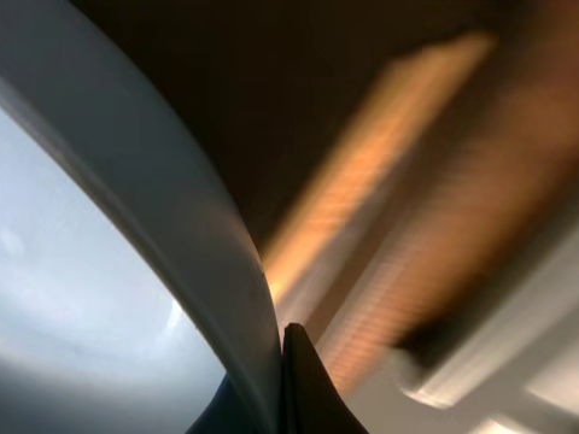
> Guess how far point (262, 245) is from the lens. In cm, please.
15.8
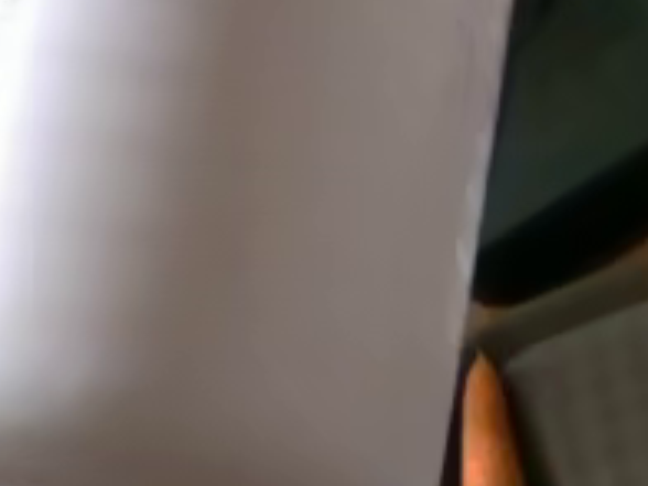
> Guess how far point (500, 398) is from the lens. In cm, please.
45.6
